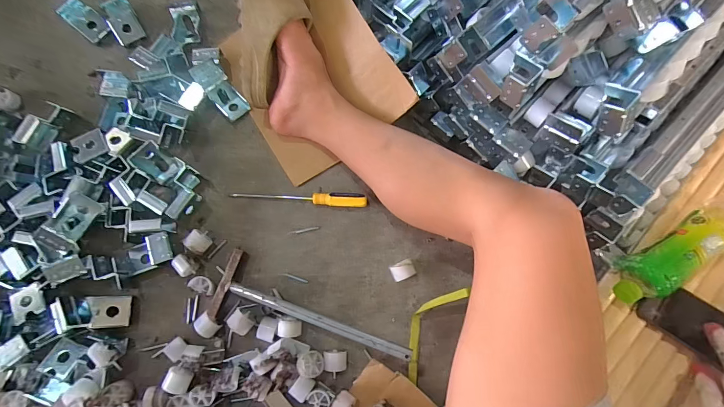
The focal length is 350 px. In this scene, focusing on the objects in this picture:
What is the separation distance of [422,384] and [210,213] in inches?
16.68

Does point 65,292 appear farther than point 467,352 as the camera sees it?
Yes

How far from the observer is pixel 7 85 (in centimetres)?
58.1

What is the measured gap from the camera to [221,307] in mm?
528

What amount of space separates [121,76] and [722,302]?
1002 mm

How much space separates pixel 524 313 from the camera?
0.389 metres

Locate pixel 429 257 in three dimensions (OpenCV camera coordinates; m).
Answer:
(0.108, 0.087, 0.569)

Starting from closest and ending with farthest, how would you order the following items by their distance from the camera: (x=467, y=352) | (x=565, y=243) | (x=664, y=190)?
(x=565, y=243)
(x=467, y=352)
(x=664, y=190)

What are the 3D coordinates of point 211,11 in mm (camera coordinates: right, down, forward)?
(-280, -357, 656)

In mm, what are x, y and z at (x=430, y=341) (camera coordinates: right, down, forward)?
(105, 212, 546)

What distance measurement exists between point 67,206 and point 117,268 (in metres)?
0.116

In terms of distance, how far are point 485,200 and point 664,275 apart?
0.293 meters

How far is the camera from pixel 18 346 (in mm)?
507

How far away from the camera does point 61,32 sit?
644 millimetres

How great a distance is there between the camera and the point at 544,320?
1.235 ft

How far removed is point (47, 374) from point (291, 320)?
0.358m

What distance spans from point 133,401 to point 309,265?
0.303 m

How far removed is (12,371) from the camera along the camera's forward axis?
0.523m

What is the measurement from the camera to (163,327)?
55.1 centimetres

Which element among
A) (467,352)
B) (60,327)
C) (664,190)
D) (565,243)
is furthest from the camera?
(664,190)

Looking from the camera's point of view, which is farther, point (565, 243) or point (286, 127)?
point (286, 127)

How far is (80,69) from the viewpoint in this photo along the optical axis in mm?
640
